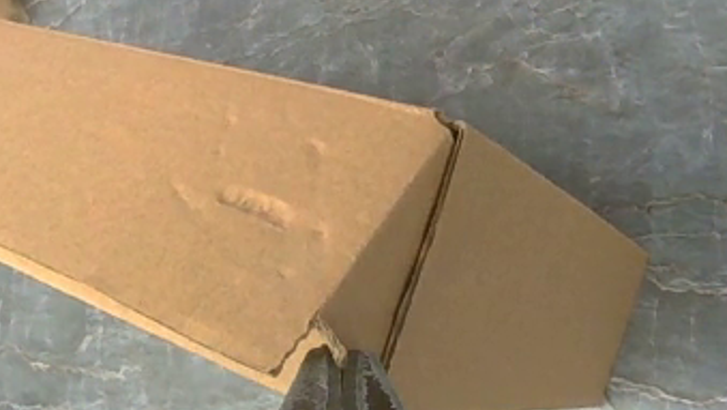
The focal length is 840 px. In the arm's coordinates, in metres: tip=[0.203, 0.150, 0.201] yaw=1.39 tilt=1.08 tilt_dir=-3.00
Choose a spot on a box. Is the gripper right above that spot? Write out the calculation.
Box: pixel (258, 217)
Spot straight below the gripper: (443, 366)
Gap right in the image ≈ -0.012 m
Gap up in the image ≈ 0.026 m
Image right, in the arm's axes = (cos(yaw), sin(yaw)) = (cos(1.39), sin(1.39)) = (0.180, 0.984)
Image up, in the arm's axes = (-sin(yaw), cos(yaw)) = (-0.984, 0.180)
Move = gap right × image right + gap up × image up = -0.012 × (0.180, 0.984) + 0.026 × (-0.984, 0.180) = (-0.028, -0.007) m
Goal = tip + move = (0.203, 0.150) + (-0.028, -0.007) = (0.175, 0.143) m
Distance to move = √((-0.028)² + (-0.007)²) = 0.029 m
Lined up (within 0.02 m)? 0.029 ≥ 0.02, so no
